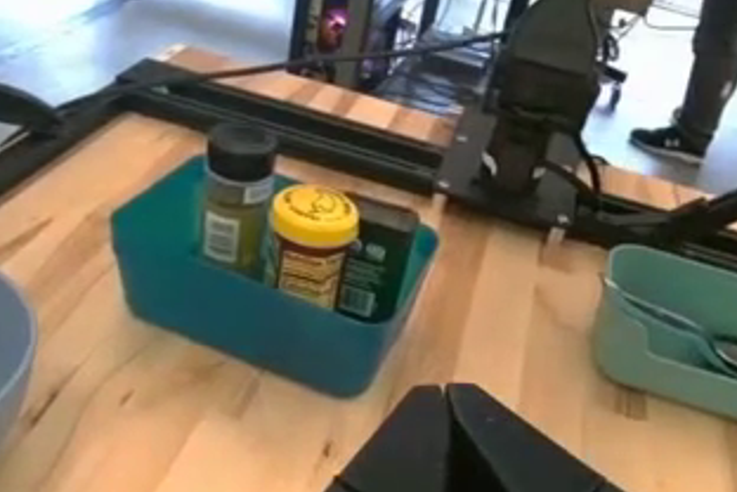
End to end, the yellow-lidded jar spans about 0.063 m.
From the viewpoint of this photo, the small teal bin at (192,299) is 0.460 m away.
The width across the yellow-lidded jar works out to 0.043 m.
Looking through the camera, the yellow-lidded jar is about 0.418 m away.
